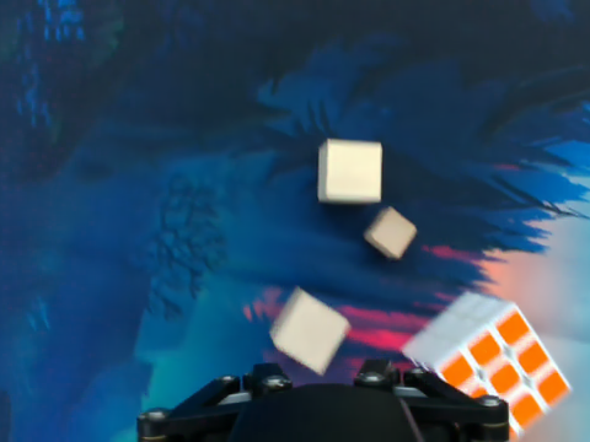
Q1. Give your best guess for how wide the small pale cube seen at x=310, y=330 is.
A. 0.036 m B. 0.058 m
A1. A. 0.036 m

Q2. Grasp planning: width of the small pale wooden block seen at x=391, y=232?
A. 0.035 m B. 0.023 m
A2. B. 0.023 m

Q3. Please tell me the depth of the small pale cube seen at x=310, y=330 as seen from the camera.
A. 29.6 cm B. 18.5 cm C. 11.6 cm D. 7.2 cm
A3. A. 29.6 cm

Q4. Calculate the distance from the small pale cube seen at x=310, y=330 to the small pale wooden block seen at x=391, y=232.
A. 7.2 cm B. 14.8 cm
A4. A. 7.2 cm

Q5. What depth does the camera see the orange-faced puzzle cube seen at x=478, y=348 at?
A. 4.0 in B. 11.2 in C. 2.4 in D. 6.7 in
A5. B. 11.2 in

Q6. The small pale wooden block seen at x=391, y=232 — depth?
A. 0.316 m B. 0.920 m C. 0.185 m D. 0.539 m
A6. A. 0.316 m

